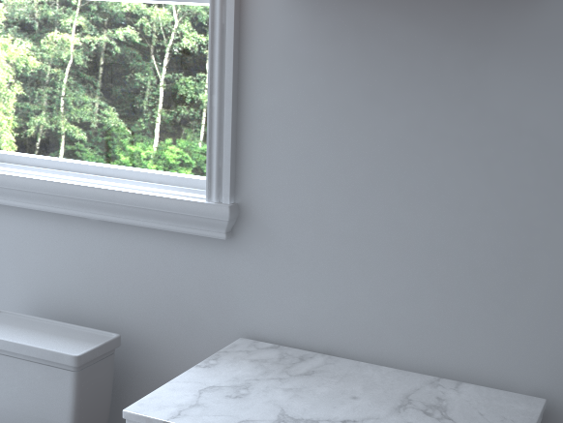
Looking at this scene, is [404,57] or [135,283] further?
[135,283]

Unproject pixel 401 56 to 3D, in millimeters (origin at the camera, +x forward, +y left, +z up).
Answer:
(2028, -284, 363)

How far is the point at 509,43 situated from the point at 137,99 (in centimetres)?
1277

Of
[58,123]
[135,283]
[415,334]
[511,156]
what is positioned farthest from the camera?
[58,123]

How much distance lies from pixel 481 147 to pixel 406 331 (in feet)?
1.64

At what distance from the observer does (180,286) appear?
241cm

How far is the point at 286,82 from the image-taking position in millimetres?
2169

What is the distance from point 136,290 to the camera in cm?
248

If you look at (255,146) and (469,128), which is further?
(255,146)

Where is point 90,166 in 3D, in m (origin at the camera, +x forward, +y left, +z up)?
(2.53, 0.55, 0.13)

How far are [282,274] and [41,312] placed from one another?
843mm

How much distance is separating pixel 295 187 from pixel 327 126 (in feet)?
0.59

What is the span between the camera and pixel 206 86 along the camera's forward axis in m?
14.3

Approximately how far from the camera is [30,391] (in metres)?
2.36

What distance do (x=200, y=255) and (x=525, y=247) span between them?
0.88m

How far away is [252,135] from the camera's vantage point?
2234mm

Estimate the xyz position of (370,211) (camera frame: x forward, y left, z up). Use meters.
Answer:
(2.13, -0.22, 0.00)

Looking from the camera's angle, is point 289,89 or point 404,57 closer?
point 404,57

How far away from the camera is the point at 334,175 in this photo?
2154mm

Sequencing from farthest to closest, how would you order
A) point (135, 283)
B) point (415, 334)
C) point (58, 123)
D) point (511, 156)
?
1. point (58, 123)
2. point (135, 283)
3. point (415, 334)
4. point (511, 156)

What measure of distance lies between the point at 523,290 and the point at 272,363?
2.13 ft

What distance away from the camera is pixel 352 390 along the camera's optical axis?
2.01 metres

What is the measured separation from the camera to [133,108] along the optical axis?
562 inches
